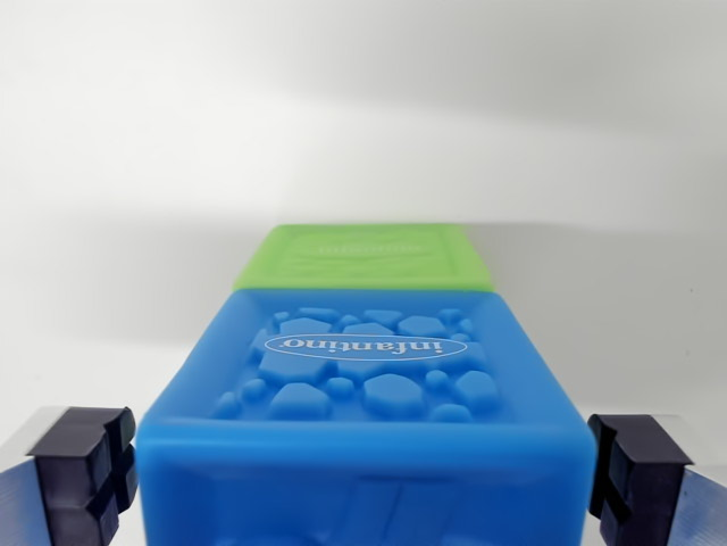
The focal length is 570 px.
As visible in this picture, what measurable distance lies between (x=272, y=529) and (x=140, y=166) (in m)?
0.12

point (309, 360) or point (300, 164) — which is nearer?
point (309, 360)

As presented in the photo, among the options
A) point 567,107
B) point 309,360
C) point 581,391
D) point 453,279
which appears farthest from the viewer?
point 581,391

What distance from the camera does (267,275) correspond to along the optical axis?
0.396 ft

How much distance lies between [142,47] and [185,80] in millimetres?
13

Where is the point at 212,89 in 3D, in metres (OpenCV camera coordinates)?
(-0.043, -0.050, 0.156)

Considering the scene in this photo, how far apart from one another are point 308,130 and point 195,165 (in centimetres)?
3.3

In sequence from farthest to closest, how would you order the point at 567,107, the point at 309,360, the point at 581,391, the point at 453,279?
1. the point at 581,391
2. the point at 567,107
3. the point at 453,279
4. the point at 309,360

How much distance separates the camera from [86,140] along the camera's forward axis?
0.524 ft

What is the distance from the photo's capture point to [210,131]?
0.16 metres

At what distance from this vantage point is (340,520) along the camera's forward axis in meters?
0.07

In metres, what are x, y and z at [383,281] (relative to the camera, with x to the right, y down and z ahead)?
(0.002, 0.001, 0.118)

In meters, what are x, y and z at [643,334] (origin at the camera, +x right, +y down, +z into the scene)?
(0.082, 0.018, 0.175)

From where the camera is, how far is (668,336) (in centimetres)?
17.5

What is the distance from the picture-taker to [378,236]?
154 millimetres

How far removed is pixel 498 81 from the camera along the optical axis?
155mm

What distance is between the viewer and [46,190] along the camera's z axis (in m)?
0.16

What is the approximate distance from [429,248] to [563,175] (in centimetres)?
4.9

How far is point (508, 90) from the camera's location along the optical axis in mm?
156

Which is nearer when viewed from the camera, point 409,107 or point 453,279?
point 453,279

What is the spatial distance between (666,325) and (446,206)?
7.6cm

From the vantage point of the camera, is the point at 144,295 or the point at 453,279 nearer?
the point at 453,279

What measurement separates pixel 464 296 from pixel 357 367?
0.04 m
